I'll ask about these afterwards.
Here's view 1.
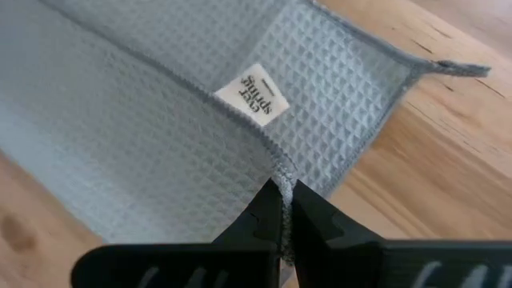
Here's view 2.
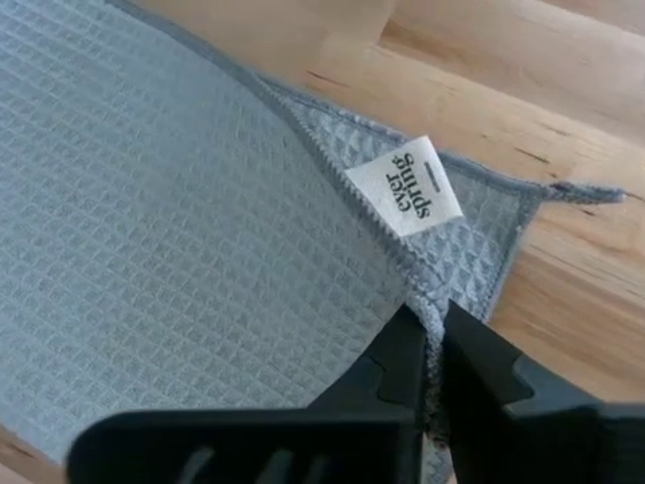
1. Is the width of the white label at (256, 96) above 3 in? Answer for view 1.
Nope
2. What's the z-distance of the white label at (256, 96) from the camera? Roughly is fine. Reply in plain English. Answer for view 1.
The depth is 7 in.
